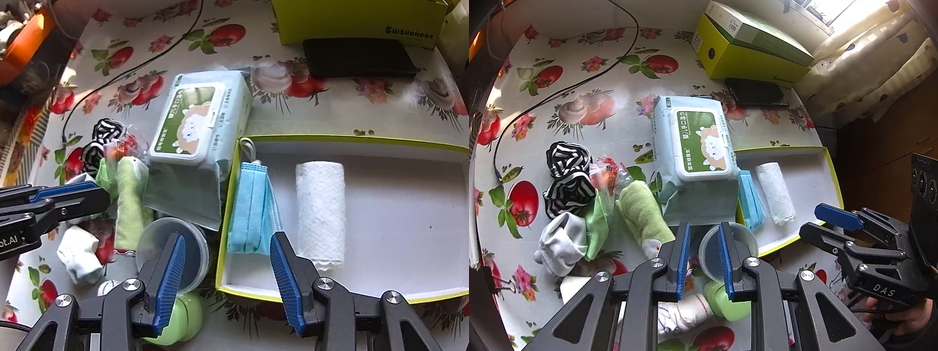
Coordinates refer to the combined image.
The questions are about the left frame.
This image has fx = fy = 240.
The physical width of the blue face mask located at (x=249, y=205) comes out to 4.3 cm.
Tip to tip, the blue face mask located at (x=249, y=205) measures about 8.3 cm.
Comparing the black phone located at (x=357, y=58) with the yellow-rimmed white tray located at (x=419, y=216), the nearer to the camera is the yellow-rimmed white tray.
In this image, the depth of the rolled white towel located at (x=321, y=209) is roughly 19.8 cm.
